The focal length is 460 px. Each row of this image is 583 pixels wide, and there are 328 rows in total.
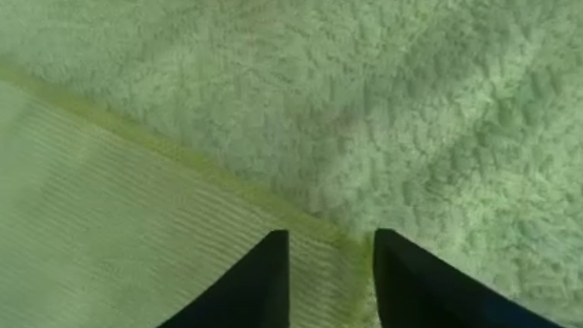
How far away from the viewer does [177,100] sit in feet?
0.467

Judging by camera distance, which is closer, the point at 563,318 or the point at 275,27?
the point at 563,318

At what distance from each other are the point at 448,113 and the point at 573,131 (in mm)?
33

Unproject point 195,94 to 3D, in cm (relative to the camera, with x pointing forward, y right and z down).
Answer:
(14.2, -2.9, -2.1)

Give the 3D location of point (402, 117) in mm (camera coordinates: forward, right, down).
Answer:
(132, 32, -13)

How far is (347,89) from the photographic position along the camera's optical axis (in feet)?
0.445

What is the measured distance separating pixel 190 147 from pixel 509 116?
0.302 feet

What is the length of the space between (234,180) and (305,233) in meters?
0.026

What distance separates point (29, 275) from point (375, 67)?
123mm

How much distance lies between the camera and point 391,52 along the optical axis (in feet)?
0.444

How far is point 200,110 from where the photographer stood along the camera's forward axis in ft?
0.462

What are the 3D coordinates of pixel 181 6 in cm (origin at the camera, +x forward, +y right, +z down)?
(14.7, -3.5, -5.0)

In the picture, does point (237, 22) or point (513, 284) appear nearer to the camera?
point (513, 284)

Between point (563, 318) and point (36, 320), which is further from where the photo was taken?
point (36, 320)

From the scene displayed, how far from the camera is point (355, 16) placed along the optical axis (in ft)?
0.454

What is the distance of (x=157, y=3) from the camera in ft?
0.487

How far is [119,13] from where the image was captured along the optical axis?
15.0 centimetres

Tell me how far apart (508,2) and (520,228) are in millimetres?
64

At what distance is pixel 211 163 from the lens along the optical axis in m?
0.138

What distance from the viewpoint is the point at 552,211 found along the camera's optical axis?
123mm
